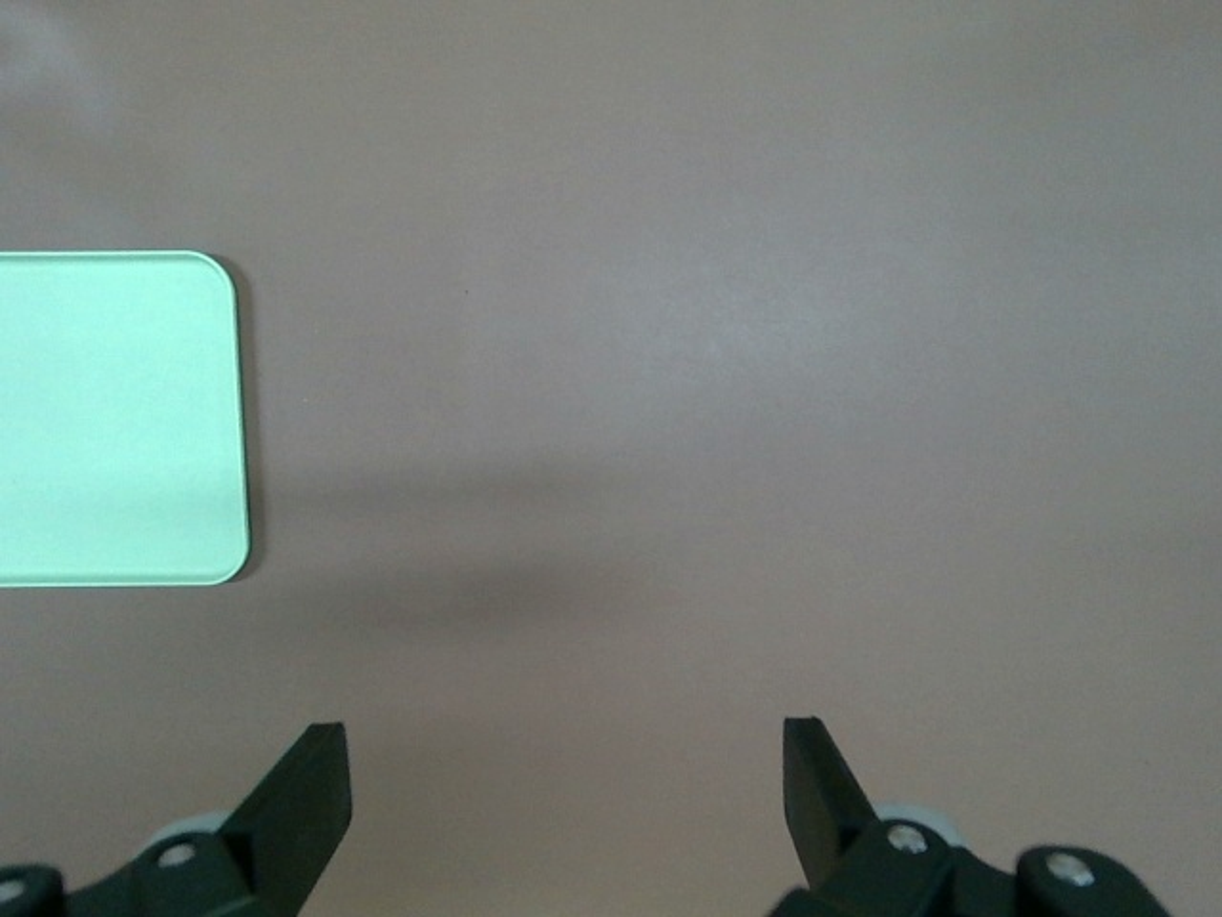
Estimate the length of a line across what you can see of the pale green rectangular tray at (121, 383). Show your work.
True size ~ 26.5 cm
Opposite edges: (124, 253), (124, 583)
Size in the image = 583 - 253 = 330 px
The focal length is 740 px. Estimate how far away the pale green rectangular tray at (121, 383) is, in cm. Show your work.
Depth = focal length * true size / size in the image = 740 * 26.5 / 330 = 59.4 cm
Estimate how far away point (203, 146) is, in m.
0.571
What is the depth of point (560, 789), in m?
0.620
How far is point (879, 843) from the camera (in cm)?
10.4
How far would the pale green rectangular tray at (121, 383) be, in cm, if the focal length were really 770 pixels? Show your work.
Depth = focal length * true size / size in the image = 770 * 26.5 / 330 = 61.8 cm
